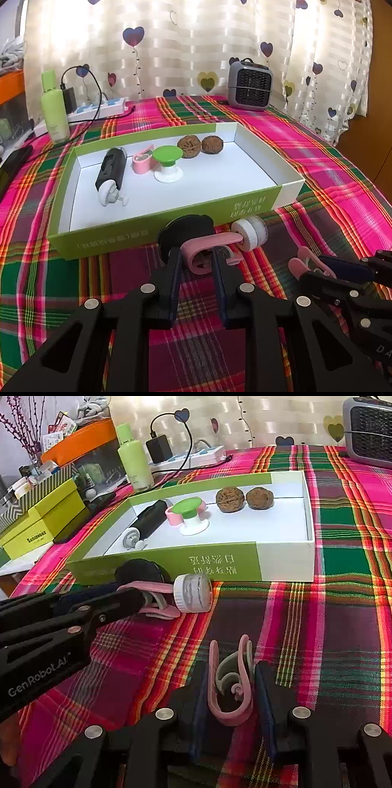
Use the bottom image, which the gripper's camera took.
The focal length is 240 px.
From the viewpoint, the white cap at pixel column 192, row 593 is farther than pixel column 163, row 695 by approximately 2.1 cm.
Behind pixel column 246, row 722, at a greater camera distance, sits pixel column 344, row 421, by 16.5 cm.
Of pixel column 175, row 550 and the green-and-white tray at pixel column 285, row 561, the more remote from the camera is pixel column 175, row 550.
The real-world distance between the green-and-white tray at pixel column 285, row 561 and the white cap at pixel column 192, row 593 is approximately 6.5 cm.
Looking at pixel column 212, row 444 and pixel column 97, row 678, the camera sits closer to pixel column 97, row 678.
